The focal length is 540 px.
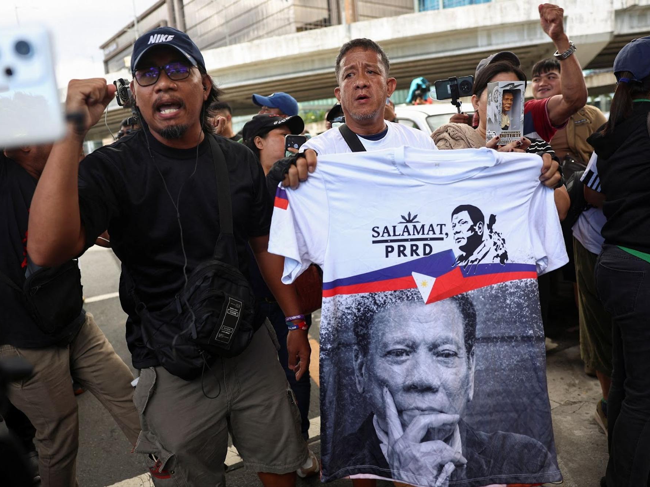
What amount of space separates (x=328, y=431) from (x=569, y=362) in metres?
2.88

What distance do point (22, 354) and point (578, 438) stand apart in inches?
122

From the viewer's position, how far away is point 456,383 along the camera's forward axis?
213 centimetres

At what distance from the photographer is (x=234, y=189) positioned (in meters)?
2.20

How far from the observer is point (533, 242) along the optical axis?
2225 mm

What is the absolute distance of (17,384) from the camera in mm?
2451

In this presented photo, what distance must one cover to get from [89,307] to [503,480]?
234 inches

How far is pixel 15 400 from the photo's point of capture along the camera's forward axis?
8.28ft

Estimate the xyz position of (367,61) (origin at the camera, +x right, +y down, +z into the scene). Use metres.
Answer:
(0.21, -0.90, 2.68)

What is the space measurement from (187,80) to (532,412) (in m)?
1.88

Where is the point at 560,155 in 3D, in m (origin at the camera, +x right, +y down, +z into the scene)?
(1.81, -0.68, 4.16)

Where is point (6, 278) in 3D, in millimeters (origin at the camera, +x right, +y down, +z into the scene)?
(-1423, 155, 2427)

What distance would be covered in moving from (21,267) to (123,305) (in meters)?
0.64

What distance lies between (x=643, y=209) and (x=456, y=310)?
105 centimetres

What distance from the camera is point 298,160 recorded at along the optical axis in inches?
85.5

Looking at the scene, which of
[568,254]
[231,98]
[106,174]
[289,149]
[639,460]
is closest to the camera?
[106,174]

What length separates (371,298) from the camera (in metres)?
2.15

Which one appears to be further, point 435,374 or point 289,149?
point 289,149

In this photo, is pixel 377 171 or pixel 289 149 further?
pixel 289 149

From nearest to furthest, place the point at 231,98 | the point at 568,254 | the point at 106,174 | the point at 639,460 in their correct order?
the point at 106,174, the point at 639,460, the point at 568,254, the point at 231,98

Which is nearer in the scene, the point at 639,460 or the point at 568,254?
the point at 639,460

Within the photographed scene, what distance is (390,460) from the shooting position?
2144 mm

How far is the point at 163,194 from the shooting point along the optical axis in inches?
81.6
